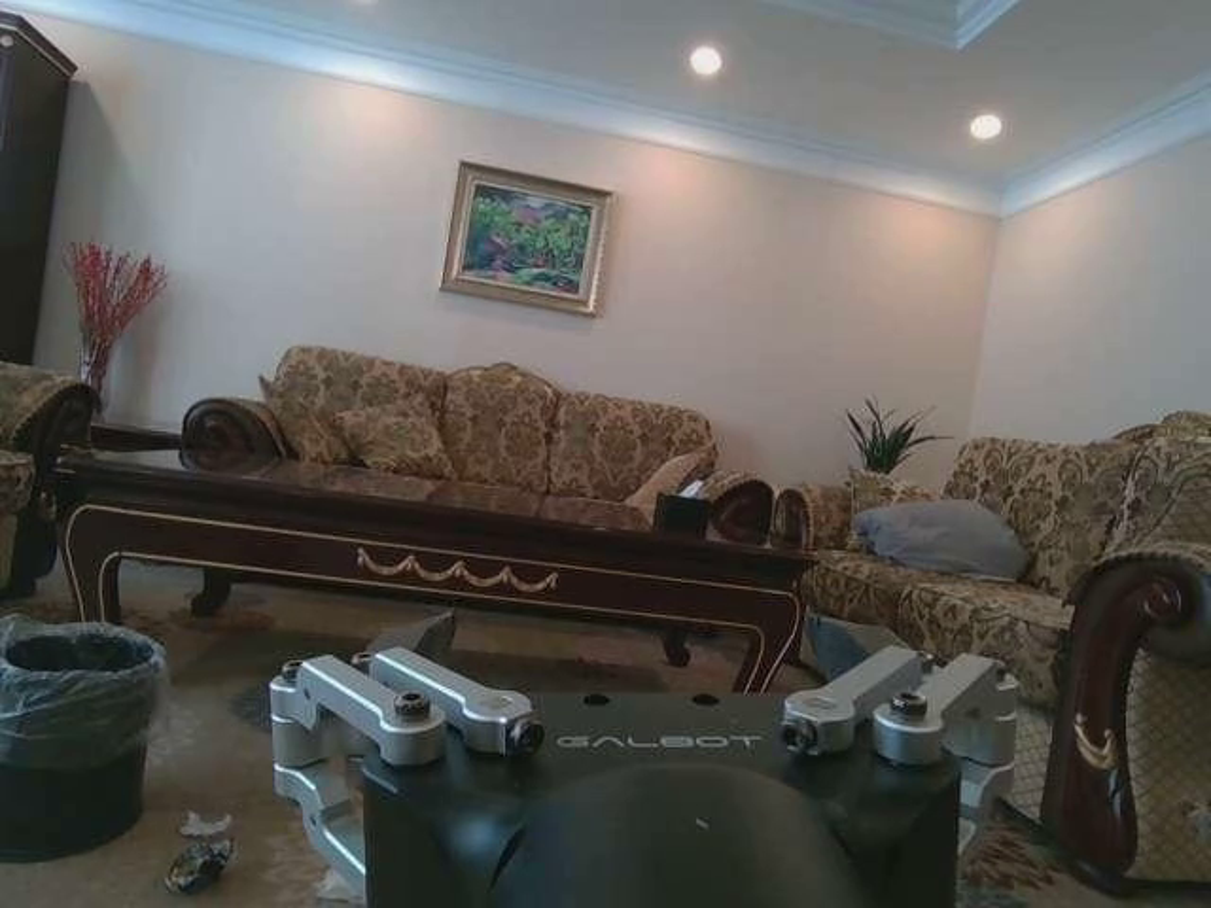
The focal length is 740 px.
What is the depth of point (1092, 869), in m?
1.32
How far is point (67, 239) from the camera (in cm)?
325.3
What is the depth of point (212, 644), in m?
1.93
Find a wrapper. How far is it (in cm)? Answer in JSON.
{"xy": [195, 865], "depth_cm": 96.0}
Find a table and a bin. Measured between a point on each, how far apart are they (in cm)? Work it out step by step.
Table: pixel (438, 541), depth ≈ 159.8 cm
Bin: pixel (74, 731), depth ≈ 98.6 cm
Offset in the image plane ≈ 40.7 cm
Depth offset = 159.8 − 98.6 = 61.2 cm
Distance = √(offset in the image plane² + depth offset²) = √(40.7² + 61.2²) = 73.5 cm
